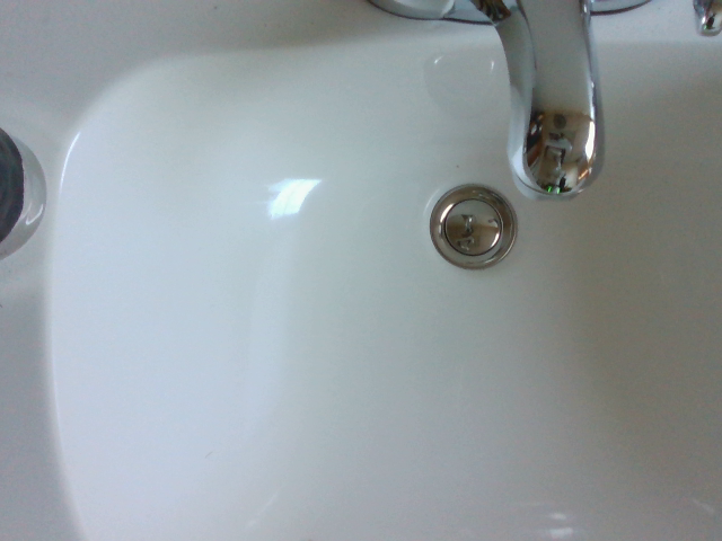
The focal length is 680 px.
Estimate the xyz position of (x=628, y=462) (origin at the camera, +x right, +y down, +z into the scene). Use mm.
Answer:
(132, 98, 342)

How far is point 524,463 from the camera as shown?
0.34m

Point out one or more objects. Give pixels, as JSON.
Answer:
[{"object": "curved chrome spout", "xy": [553, 125]}]

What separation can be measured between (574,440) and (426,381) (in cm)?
7.8

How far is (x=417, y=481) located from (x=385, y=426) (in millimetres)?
31

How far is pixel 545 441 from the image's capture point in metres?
0.34

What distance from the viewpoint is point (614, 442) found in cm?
34.2

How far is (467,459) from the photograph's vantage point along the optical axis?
1.124 feet

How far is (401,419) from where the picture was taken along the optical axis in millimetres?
344

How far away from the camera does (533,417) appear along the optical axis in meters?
0.34

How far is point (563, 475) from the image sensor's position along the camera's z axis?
342 mm

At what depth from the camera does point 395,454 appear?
13.51 inches

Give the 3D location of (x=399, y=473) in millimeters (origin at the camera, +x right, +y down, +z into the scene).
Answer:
(19, 105, 342)
